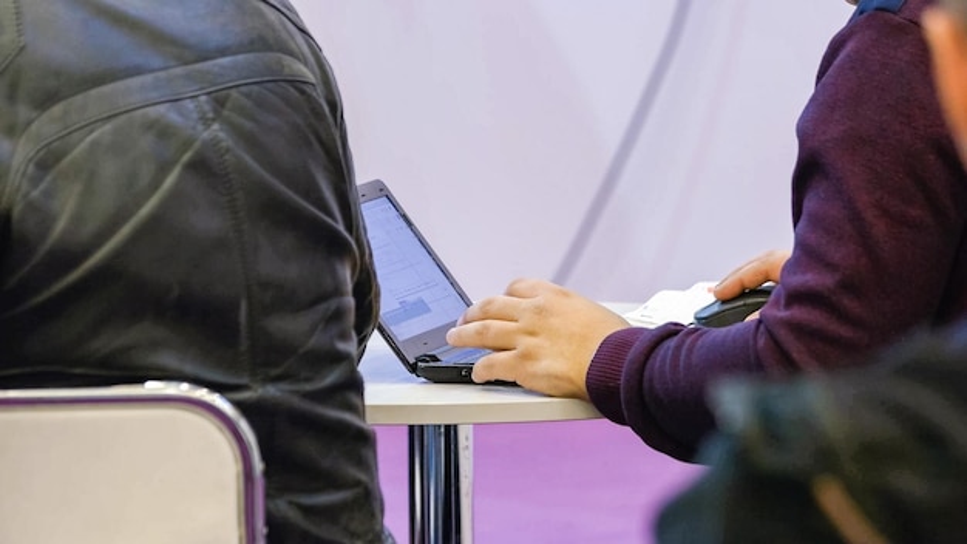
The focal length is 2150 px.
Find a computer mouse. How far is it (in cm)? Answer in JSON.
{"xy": [732, 308], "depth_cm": 203.9}
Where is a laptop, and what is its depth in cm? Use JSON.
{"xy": [414, 292], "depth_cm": 206.1}
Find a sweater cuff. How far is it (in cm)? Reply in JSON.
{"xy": [610, 373], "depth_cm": 185.3}
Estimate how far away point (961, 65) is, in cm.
109.8
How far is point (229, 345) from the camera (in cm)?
158.8
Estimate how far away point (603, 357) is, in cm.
186.3
